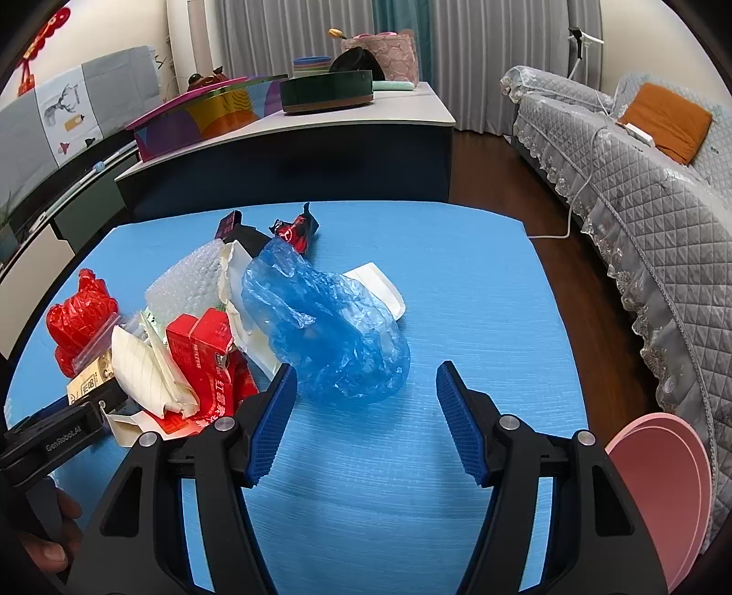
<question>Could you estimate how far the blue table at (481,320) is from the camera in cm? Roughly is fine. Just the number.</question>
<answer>19</answer>
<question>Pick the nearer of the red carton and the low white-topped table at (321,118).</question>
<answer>red carton</answer>
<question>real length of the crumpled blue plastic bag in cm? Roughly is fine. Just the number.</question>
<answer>10</answer>
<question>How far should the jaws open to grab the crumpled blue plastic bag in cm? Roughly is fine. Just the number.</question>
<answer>6</answer>
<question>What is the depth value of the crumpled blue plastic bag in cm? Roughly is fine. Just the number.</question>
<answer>13</answer>
